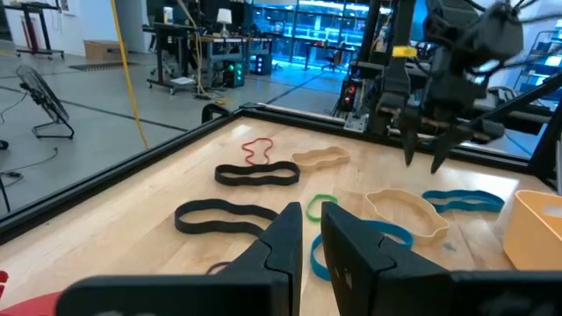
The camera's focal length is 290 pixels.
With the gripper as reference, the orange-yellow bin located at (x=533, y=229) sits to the right.
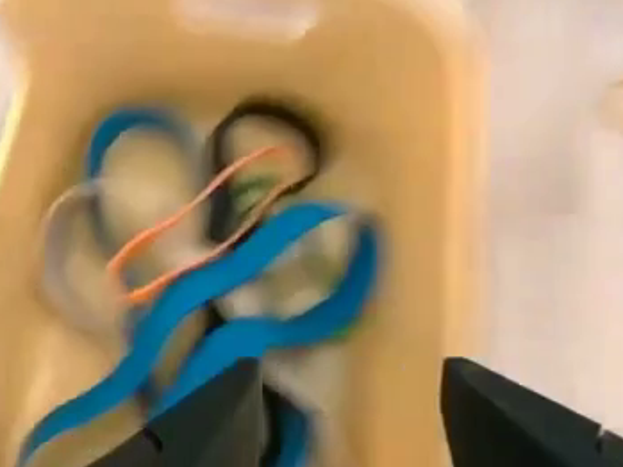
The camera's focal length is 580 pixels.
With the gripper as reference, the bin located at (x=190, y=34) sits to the left.
